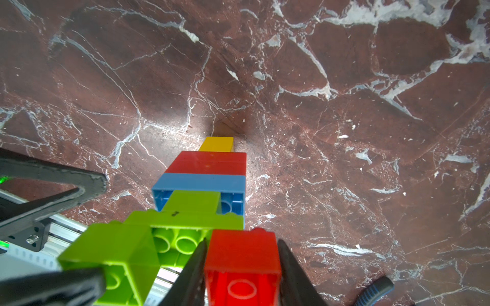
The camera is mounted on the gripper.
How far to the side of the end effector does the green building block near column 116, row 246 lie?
left by 5.7 centimeters

